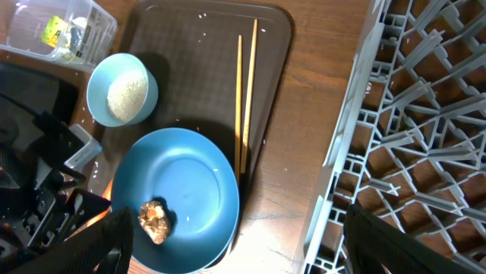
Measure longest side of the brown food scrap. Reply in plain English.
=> My estimate is 2.5 inches.
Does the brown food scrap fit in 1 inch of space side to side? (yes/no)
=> No.
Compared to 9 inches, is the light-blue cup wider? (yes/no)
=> No.
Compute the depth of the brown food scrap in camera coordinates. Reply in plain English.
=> Maybe 14.6 inches.
